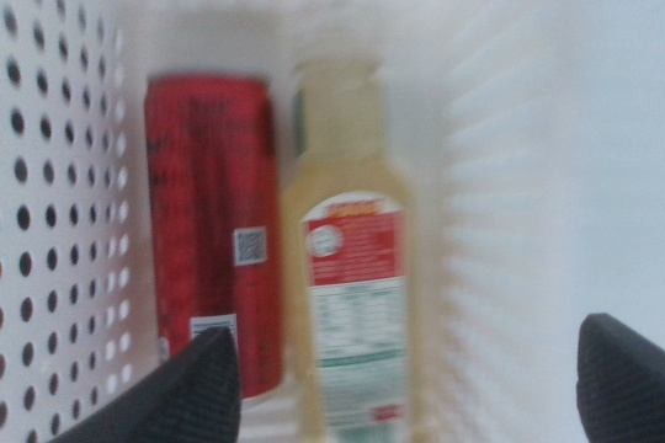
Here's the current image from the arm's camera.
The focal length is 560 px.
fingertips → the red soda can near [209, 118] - 157 mm
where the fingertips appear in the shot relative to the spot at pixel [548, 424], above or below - above
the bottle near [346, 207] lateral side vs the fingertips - left
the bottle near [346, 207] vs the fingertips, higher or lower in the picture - higher
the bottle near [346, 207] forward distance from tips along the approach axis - 127 mm
